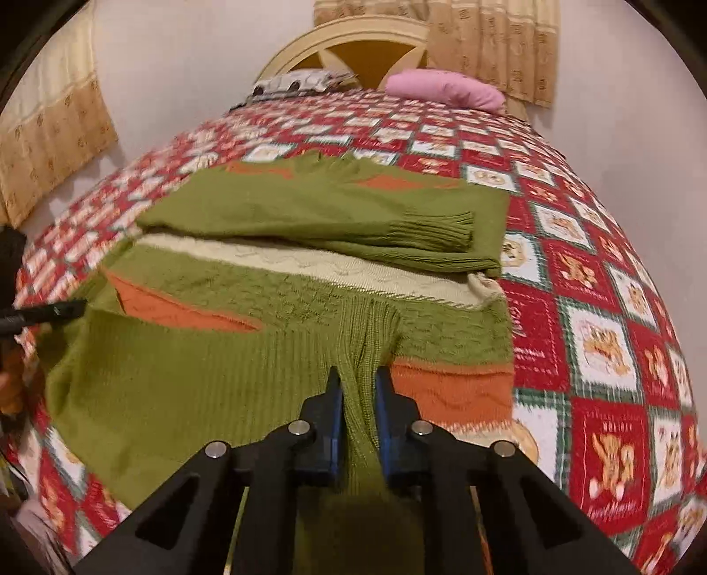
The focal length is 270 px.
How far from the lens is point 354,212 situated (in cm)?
22.3

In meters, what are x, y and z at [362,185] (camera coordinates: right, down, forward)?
(0.008, -0.137, 0.293)

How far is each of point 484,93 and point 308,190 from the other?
1134 millimetres

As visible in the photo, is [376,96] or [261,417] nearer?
[261,417]

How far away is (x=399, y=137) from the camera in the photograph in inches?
18.42

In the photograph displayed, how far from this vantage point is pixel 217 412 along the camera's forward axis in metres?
0.110

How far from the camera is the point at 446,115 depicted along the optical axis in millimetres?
705

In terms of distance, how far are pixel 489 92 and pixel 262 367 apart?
4.343ft

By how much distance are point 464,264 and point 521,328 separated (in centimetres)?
6.0

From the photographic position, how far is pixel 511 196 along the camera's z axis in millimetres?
297

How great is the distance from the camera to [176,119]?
4.463 ft

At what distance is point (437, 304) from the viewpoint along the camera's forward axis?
0.540ft

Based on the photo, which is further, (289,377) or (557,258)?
(557,258)

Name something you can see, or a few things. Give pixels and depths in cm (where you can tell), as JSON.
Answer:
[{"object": "pink pillow", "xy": [446, 91], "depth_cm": 84.2}, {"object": "patterned pillow", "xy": [301, 82], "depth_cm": 107.9}, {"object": "round headboard", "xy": [354, 49]}, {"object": "sweater", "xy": [309, 283], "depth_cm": 17.8}]

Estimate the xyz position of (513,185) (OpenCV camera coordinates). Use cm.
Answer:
(23.1, -17.4, 32.2)

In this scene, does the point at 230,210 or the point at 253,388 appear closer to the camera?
the point at 253,388

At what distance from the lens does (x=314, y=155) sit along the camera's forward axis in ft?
1.190

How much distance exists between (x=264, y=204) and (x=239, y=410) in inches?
7.32
